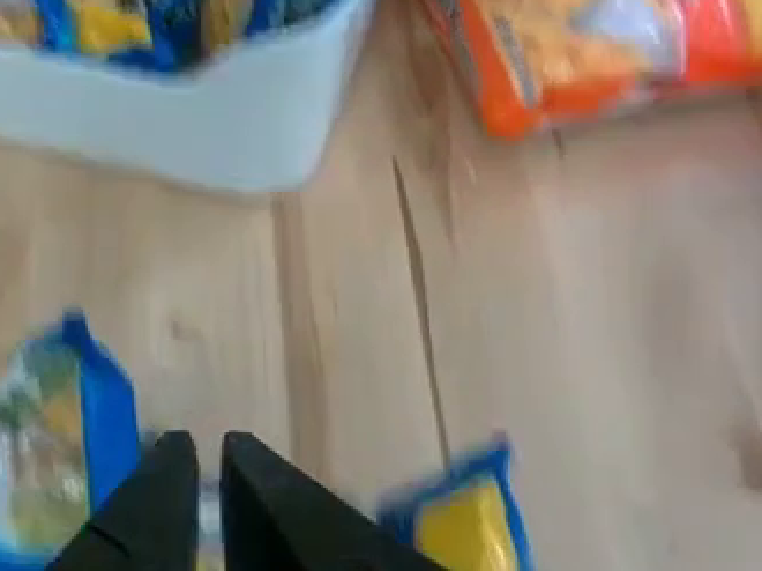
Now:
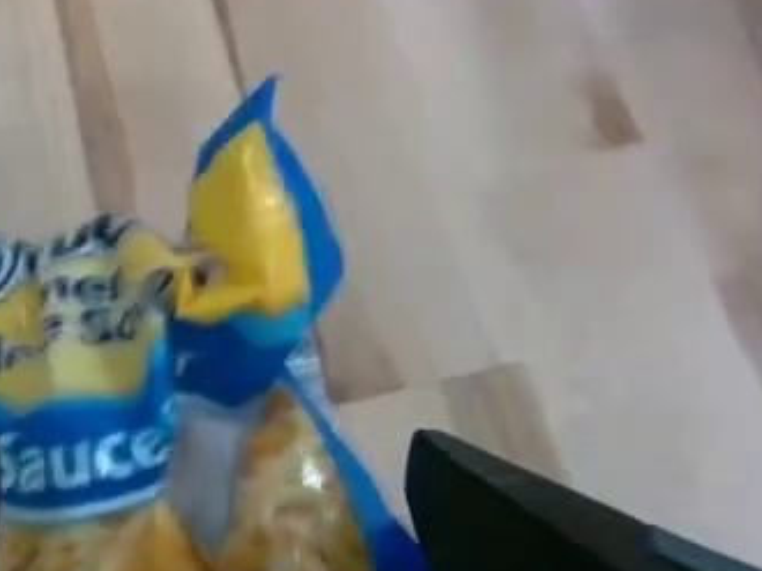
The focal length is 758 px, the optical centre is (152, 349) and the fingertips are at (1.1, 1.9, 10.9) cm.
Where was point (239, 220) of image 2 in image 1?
[471, 556]
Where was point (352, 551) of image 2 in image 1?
out of view
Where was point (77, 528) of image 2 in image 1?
out of view
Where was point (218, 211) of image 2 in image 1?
[451, 543]
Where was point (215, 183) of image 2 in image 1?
[450, 517]
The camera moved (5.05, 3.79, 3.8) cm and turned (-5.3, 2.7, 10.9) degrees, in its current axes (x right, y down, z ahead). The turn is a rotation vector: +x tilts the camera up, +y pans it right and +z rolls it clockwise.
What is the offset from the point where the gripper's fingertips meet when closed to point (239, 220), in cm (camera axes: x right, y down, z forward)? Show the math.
Match in image 1: (471, 556)
Lens distortion: small
Without the rotation = (471, 556) rotated by (5.3, -2.7, -10.9) degrees = (450, 422)
Disparity in x = 450 - 239 = 211 px
Pixels from centre = 450 - 152 = 298 px
Depth = (focal length * move right - pixels from centre * move ahead) / disparity = (758 * 5.05 - 298 * 3.8) / 211 = (3827.9 - 1132.4) / 211 = 2695.5 / 211 = 12.8 cm
Right of the camera = (x - centre x) * depth / focal length = (239 - 152) * 12.8 / 758 = 1.5 cm
Down from the camera = (y - centre y) * depth / focal length = (220 - 349) * 12.8 / 758 = -2.2 cm
Offset = (right, down, depth) - fingertips = (1.5, -2.2, 12.8) - (1.1, 1.9, 10.9) = (0.4, -4.1, 1.9) cm
Would the fingertips close on that exact spot? no
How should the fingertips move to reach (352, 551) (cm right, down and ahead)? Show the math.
Match in image 1: out of view, so can't triangulate
Depth ~ 10.7 cm
Right of the camera = (x - centre x) * depth / focal length = (352 - 152) * 10.7 / 758 = 2.8 cm
Down from the camera = (y - centre y) * depth / focal length = (551 - 349) * 10.7 / 758 = 2.9 cm
Offset = (right, down, depth) - fingertips = (2.8, 2.9, 10.7) - (1.1, 1.9, 10.9) = (1.7, 1.0, -0.2) cm
Would the fingertips close on that exact spot? yes
